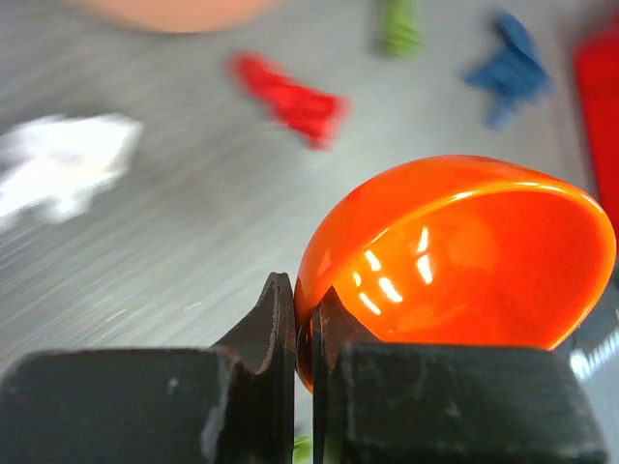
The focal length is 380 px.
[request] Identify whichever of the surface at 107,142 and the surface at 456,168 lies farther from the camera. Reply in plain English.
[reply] Looks like the surface at 107,142.
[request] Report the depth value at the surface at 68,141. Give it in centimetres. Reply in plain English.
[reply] 23.8 centimetres from the camera.
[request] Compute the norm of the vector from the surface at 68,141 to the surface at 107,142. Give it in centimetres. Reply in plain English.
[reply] Just about 2.2 centimetres.
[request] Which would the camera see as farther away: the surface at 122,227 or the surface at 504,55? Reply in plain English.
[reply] My answer is the surface at 504,55.
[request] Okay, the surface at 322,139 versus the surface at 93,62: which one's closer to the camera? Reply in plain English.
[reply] It looks like the surface at 93,62 is nearer.
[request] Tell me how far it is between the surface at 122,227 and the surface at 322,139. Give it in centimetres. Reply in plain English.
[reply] About 16.2 centimetres apart.
